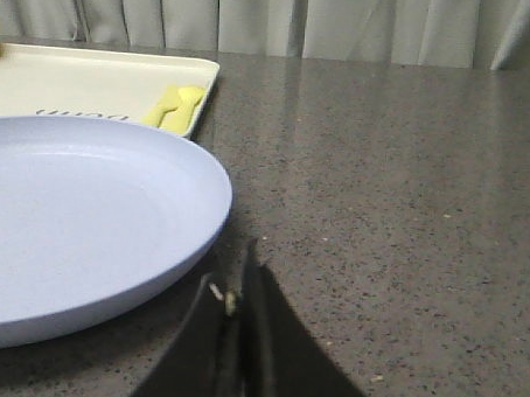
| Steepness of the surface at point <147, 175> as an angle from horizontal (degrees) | 27 |
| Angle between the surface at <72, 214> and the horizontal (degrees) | 2 |
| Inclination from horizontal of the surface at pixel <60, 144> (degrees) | 40 |
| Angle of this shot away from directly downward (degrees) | 63 |
